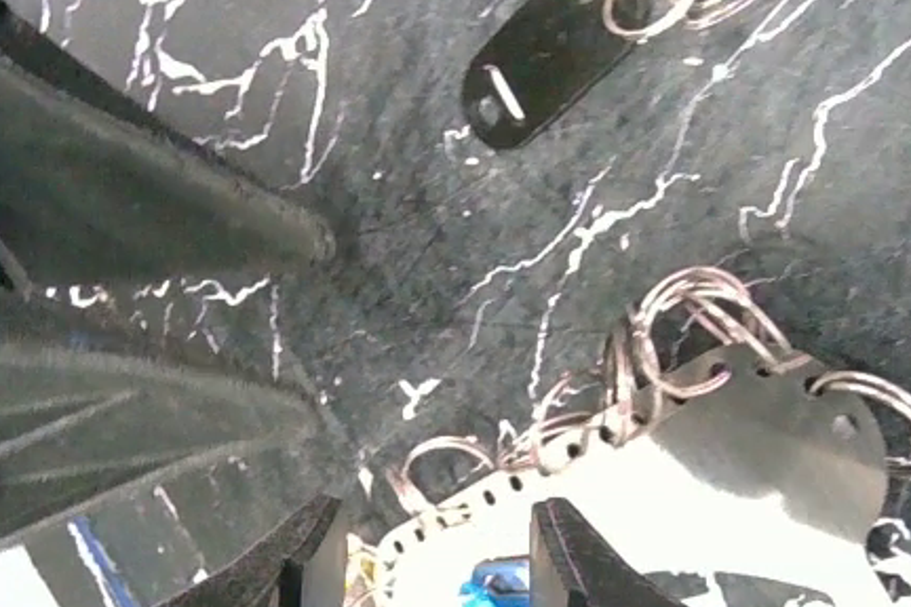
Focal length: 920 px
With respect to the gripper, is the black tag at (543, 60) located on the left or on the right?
right
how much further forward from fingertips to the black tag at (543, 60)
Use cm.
8.5
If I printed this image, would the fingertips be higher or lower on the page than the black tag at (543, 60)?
lower
